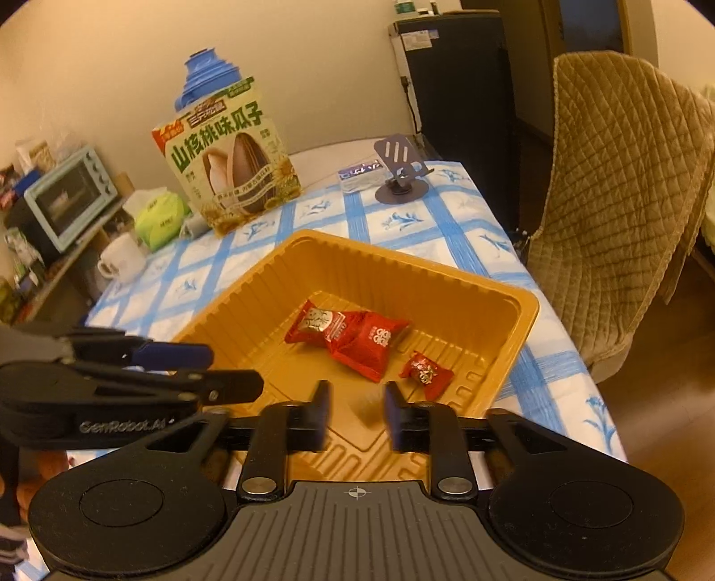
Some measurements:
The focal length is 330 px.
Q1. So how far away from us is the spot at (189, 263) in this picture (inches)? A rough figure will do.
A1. Its depth is about 22in.

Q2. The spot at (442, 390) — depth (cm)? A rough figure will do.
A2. Somewhere near 26cm.

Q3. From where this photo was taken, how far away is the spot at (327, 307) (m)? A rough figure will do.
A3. Around 0.37m.

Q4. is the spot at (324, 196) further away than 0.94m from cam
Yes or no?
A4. No.

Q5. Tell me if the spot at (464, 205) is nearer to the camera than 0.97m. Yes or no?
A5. Yes.

